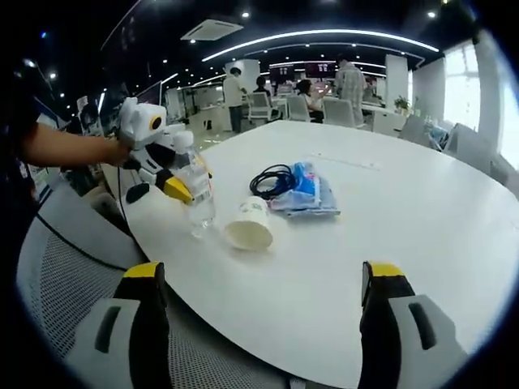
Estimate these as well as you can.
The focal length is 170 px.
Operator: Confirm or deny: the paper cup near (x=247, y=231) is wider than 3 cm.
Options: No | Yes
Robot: Yes
